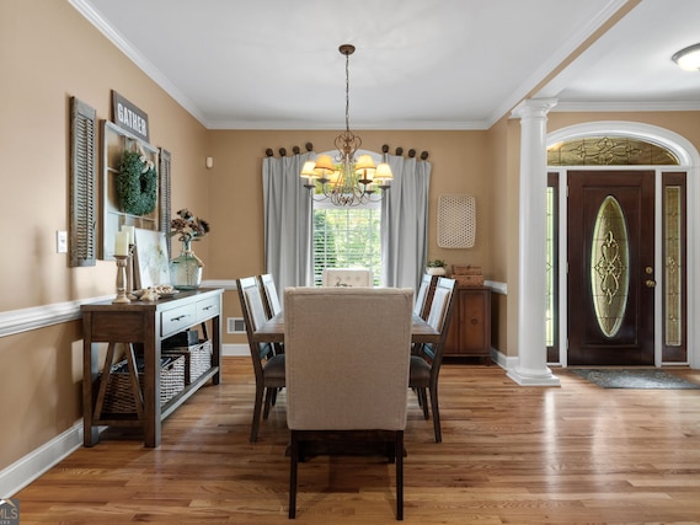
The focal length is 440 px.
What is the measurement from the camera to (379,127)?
5113 millimetres

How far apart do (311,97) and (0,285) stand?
3.13m

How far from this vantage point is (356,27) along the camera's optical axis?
3.00 meters

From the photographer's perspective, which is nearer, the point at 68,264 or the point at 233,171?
the point at 68,264

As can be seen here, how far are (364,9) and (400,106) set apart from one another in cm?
185

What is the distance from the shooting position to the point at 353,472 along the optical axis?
2.34m

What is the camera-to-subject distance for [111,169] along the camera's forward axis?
116 inches

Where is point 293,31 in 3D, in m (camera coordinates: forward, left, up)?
(3.04, 0.39, 1.60)

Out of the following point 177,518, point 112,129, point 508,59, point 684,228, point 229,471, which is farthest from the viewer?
point 684,228

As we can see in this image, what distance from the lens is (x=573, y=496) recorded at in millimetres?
2163

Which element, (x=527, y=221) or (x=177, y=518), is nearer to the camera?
(x=177, y=518)

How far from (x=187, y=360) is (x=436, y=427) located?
1.82 m

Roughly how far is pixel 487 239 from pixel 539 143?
1368 millimetres

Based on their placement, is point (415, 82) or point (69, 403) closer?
point (69, 403)

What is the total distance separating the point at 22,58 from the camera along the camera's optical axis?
2150mm

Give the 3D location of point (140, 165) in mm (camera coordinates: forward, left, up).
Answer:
(3107, 1496, 694)

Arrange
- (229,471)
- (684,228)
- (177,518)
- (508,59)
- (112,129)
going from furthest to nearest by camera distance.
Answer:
(684,228) > (508,59) > (112,129) > (229,471) > (177,518)

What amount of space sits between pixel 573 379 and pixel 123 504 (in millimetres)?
3924

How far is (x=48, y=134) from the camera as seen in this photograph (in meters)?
2.34

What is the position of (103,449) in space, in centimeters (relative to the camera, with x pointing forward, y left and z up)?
(257, 146, -111)

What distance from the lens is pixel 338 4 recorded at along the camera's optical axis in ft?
8.94

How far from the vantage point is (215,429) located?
9.54 ft

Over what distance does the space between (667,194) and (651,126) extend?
0.75 metres
